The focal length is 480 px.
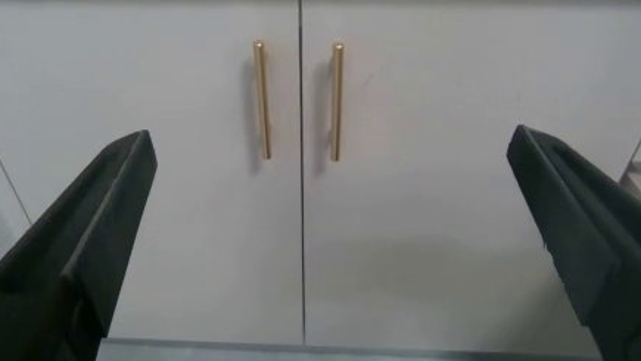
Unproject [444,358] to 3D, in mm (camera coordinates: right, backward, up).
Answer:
(244, -968, -354)

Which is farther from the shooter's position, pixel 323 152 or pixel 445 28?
pixel 323 152

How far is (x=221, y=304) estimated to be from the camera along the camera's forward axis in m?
0.797

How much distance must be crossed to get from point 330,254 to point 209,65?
336mm

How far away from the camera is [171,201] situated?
0.643 metres

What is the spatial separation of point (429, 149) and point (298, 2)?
238mm

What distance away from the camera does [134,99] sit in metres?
0.541

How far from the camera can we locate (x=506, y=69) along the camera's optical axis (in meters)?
0.514

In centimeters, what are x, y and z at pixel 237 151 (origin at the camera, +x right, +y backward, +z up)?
(-10.3, -58.9, 3.6)

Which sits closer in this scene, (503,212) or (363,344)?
(503,212)

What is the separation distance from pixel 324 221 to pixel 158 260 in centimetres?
26.6

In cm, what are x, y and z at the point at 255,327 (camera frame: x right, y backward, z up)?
(-11.5, -84.3, -25.9)

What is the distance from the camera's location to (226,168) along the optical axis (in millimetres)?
607

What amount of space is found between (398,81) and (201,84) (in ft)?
0.718

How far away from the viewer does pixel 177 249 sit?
70.8 cm

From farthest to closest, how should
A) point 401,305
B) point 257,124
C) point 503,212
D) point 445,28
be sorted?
point 401,305, point 503,212, point 257,124, point 445,28

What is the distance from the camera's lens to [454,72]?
0.517 m

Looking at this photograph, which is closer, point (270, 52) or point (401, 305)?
point (270, 52)

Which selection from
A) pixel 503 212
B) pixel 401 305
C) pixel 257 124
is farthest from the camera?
pixel 401 305

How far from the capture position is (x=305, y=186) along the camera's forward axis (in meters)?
0.627

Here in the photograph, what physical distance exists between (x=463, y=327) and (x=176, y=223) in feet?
1.681

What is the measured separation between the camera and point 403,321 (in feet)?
2.711

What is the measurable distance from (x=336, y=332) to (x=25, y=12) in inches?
26.34
